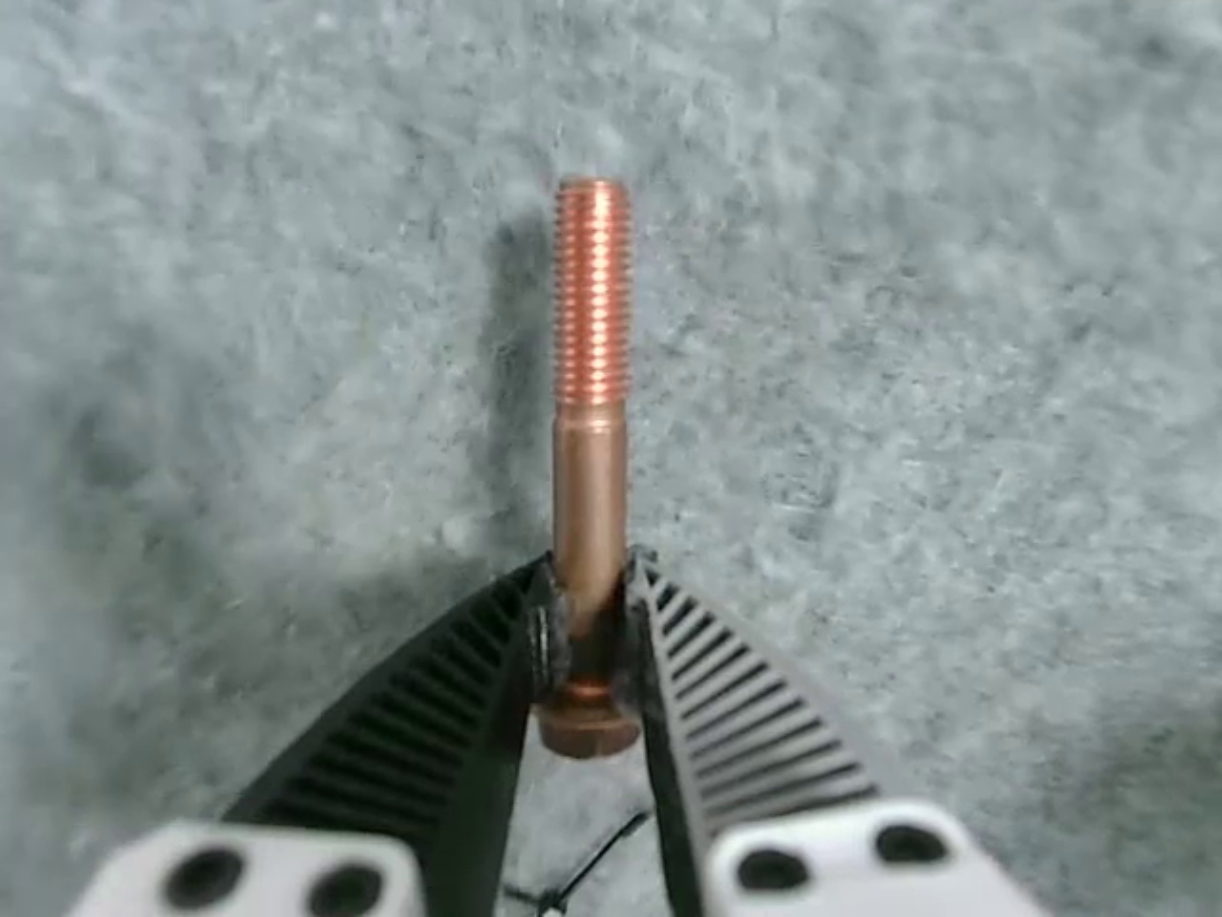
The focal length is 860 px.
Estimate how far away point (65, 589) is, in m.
0.151
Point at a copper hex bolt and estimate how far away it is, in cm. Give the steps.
Location: (583, 725)
Edges: (580, 178), (589, 757)
Apparent size = sqrt((589 - 580)^2 + (757 - 178)^2) = 579 px
Actual size ≈ 7.8 cm
Depth = focal length * actual size / apparent size = 860 * 7.8 / 579 = 11.6 cm
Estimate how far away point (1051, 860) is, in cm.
16.4
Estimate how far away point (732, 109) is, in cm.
11.7
